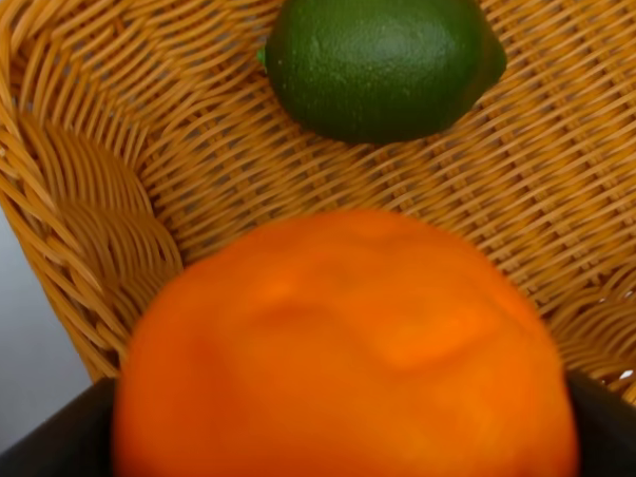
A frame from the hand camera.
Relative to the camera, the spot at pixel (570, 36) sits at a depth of 276 mm.
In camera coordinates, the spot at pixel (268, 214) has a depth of 259 mm.
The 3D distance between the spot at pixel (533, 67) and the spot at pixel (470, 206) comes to 66 mm.
